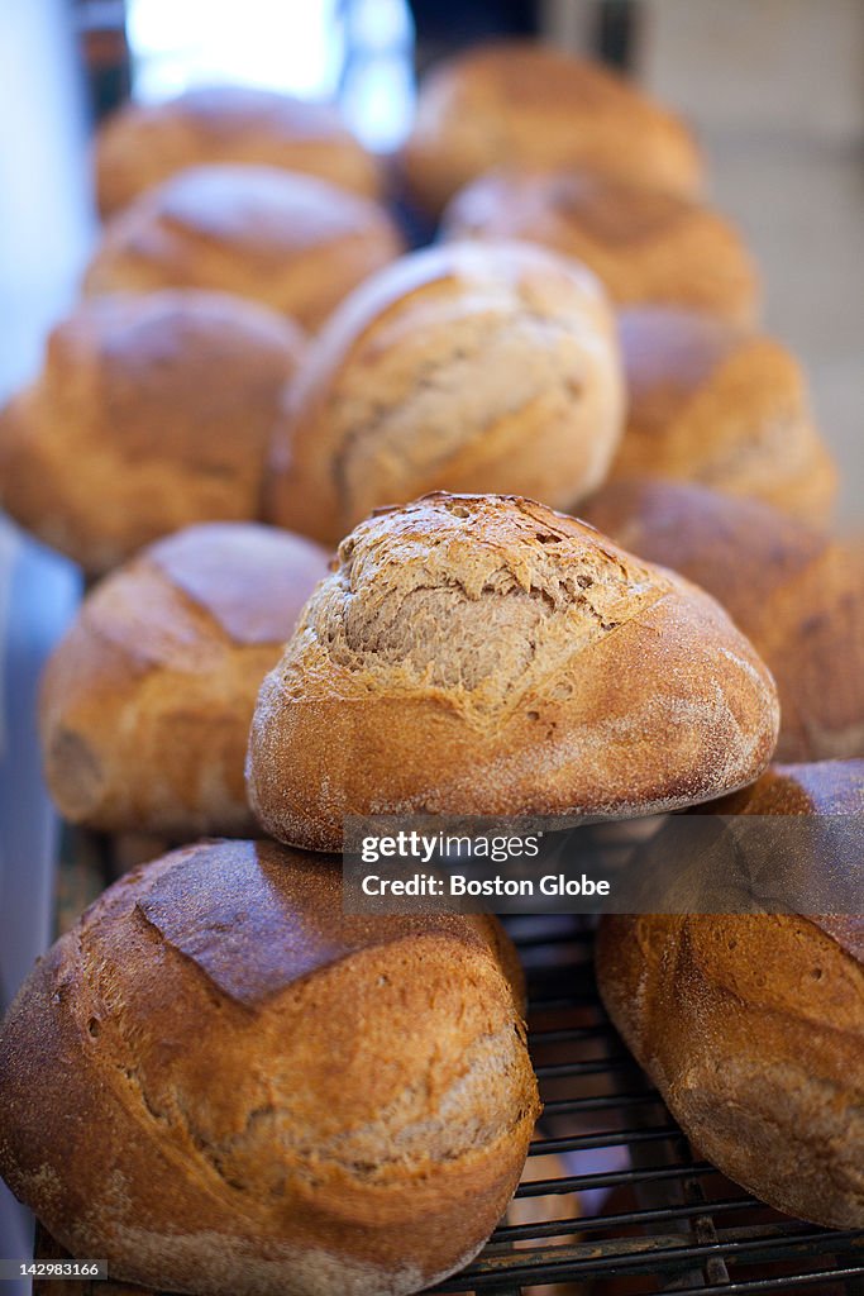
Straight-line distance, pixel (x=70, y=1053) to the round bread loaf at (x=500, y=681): 238 millimeters.
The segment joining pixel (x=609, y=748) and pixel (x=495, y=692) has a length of 52 millimeters.
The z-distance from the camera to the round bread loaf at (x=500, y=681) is 714 millimeters.
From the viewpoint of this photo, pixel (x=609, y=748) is 707 millimeters away.
